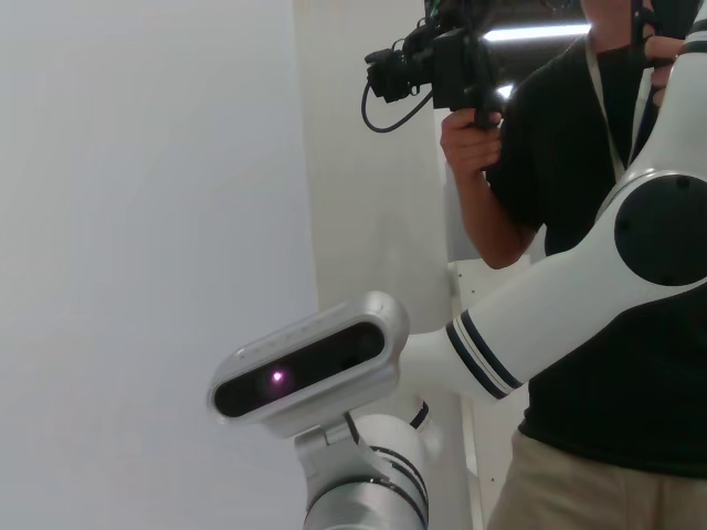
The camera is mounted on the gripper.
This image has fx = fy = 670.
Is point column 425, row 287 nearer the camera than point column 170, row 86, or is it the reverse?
point column 170, row 86
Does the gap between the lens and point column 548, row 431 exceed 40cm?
yes
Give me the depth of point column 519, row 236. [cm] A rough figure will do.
roughly 97cm
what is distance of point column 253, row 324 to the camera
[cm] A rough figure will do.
roughly 74cm
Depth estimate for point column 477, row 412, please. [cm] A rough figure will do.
roughly 163cm
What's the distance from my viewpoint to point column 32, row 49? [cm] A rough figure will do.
roughly 73cm
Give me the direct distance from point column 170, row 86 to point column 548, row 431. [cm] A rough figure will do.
roughly 65cm
